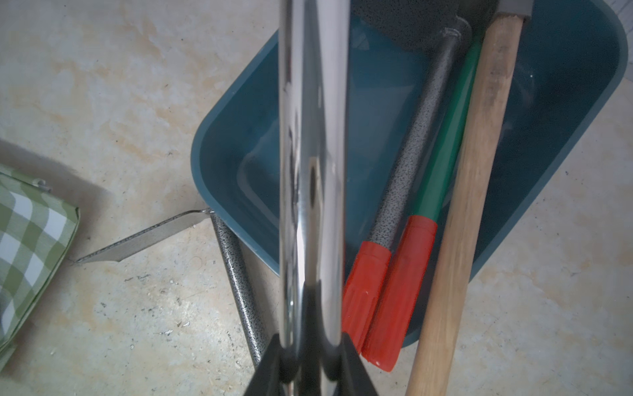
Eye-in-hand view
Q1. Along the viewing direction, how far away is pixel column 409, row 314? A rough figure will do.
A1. ~154 mm.

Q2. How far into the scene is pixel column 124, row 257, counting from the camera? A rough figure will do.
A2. ~234 mm.

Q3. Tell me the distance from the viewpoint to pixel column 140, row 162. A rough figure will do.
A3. ~259 mm.

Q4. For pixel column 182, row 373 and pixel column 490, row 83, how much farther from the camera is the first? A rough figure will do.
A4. ~58 mm.

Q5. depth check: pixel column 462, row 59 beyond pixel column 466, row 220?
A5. Yes.

